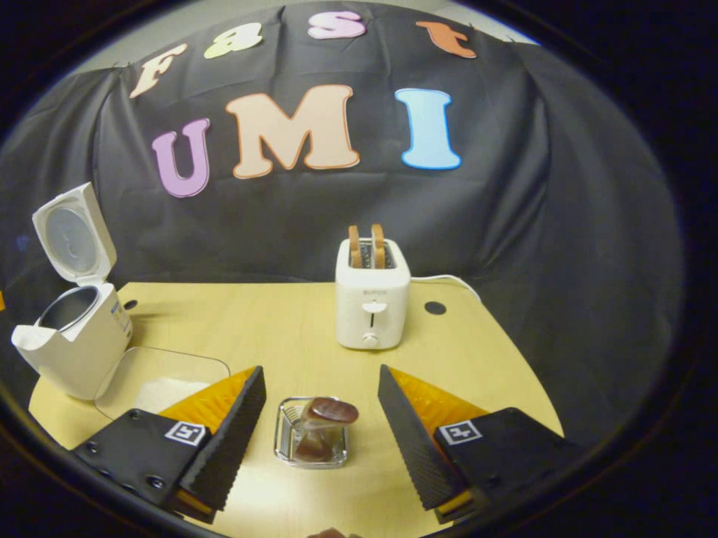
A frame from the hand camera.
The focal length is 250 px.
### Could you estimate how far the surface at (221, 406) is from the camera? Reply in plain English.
The distance between the lens and the surface at (221, 406) is 8.0 cm.

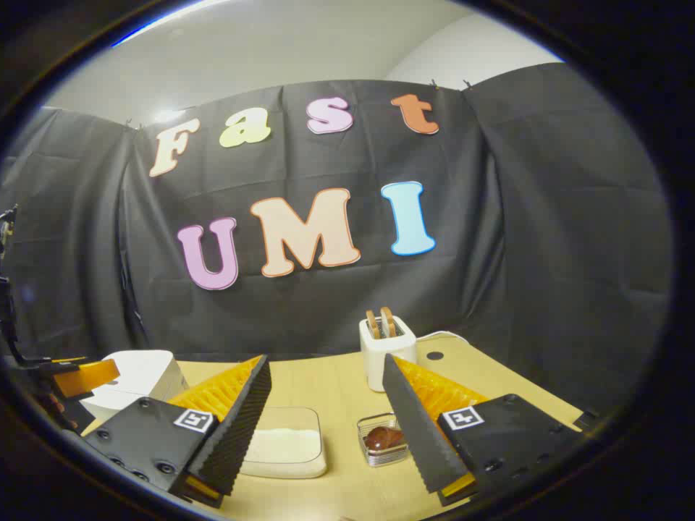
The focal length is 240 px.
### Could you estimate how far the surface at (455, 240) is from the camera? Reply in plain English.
The distance between the lens and the surface at (455, 240) is 74.8 cm.

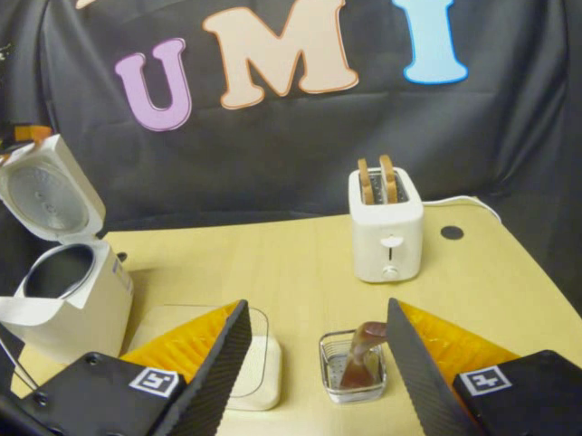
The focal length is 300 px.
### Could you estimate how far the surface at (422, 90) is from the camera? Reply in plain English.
The distance between the lens and the surface at (422, 90) is 60.4 cm.

